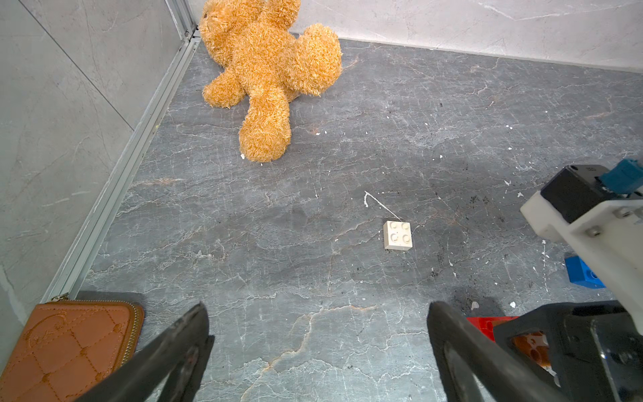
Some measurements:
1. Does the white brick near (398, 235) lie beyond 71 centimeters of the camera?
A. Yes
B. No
B. No
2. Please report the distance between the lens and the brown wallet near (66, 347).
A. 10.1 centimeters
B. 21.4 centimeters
B. 21.4 centimeters
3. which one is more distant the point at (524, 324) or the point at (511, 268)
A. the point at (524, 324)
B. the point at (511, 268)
B. the point at (511, 268)
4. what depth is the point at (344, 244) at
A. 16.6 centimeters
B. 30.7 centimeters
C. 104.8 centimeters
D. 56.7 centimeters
B. 30.7 centimeters
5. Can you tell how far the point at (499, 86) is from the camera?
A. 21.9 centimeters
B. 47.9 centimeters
B. 47.9 centimeters
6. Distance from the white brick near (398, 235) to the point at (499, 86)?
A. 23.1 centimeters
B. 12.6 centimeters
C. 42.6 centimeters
C. 42.6 centimeters
